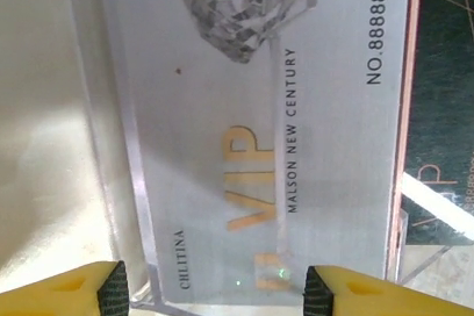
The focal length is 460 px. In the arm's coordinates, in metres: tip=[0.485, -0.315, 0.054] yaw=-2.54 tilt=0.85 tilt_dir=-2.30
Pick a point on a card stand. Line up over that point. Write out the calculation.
Card stand: pixel (87, 11)
Going straight down, the gripper lands at: (132, 238)
Error right in the picture ≈ -0.005 m
Error up in the picture ≈ 0.054 m
Picture right, in the arm's axes = (cos(yaw), sin(yaw)) = (cos(-2.54), sin(-2.54)) = (-0.824, -0.566)
Picture up, in the arm's axes = (-sin(yaw), cos(yaw)) = (0.566, -0.824)
Move = error right × picture right + error up × picture up = -0.005 × (-0.824, -0.566) + 0.054 × (0.566, -0.824) = (0.035, -0.042) m
Goal = tip + move = (0.485, -0.315) + (0.035, -0.042) = (0.520, -0.357) m
Length of the move = √(0.035² + (-0.042)²) = 0.055 m
Lined up already (within 0.02 m)? 0.055 ≥ 0.02, so no
